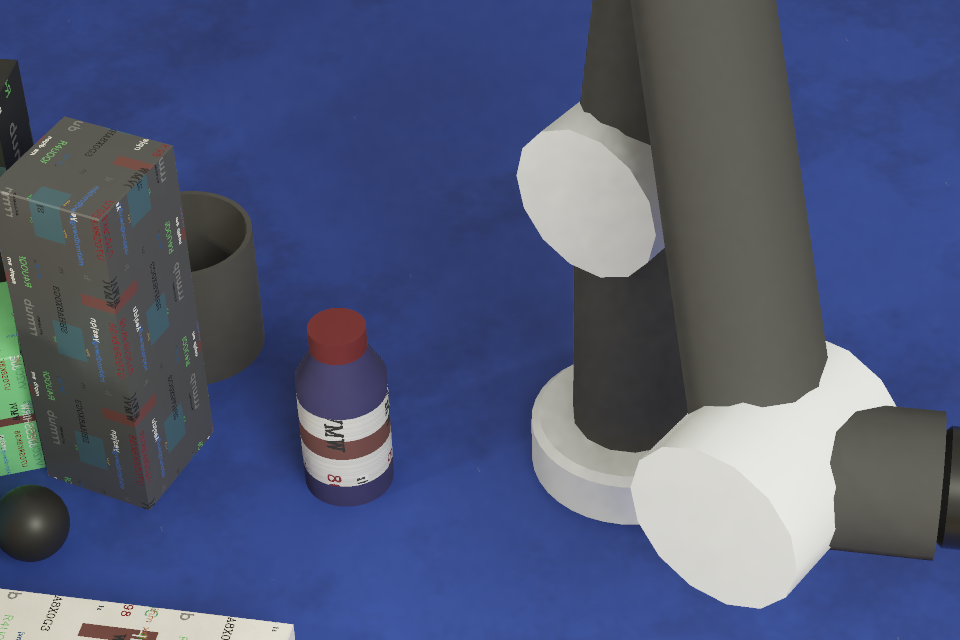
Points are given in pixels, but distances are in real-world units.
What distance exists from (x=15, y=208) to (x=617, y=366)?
30.7 cm

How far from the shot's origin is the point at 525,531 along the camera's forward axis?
112.9 cm

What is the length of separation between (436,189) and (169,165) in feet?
1.041

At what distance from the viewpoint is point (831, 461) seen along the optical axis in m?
0.870

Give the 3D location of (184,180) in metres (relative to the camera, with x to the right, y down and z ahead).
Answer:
(-0.188, -0.089, 1.374)

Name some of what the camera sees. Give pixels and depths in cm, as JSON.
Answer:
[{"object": "bottle", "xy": [344, 412], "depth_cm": 110.3}]

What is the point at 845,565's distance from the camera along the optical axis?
1.105 metres

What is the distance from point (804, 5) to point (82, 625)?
730mm

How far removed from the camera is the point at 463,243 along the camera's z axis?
131.7 cm

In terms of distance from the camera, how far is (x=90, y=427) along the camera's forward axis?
1.125m

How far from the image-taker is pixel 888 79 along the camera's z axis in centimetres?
144.2

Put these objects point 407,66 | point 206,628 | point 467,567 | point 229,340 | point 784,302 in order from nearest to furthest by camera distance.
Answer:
point 784,302
point 206,628
point 467,567
point 229,340
point 407,66

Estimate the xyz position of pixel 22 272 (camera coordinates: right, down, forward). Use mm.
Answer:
(-227, -24, 1071)

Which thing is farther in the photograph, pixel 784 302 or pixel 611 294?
pixel 611 294

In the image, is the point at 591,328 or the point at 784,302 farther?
the point at 591,328

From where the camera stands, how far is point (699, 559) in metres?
0.894

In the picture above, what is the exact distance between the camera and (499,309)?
4.161ft

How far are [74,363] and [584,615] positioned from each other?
289 millimetres
